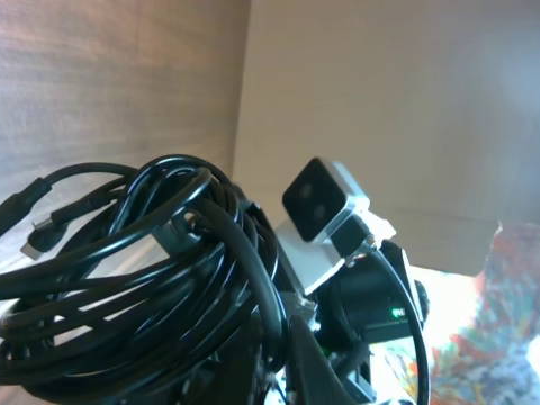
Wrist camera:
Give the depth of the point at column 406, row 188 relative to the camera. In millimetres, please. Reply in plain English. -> The camera is separated from the point at column 406, row 188 by 845 millimetres.
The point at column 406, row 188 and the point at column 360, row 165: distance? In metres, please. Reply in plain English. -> The point at column 406, row 188 and the point at column 360, row 165 are 0.121 metres apart.
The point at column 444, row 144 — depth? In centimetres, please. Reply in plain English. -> In camera coordinates, the point at column 444, row 144 has a depth of 80.1 centimetres.
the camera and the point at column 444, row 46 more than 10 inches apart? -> Yep.
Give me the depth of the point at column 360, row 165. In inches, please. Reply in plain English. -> From the viewpoint of this photo, the point at column 360, row 165 is 33.2 inches away.
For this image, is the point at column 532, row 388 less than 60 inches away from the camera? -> Nope.
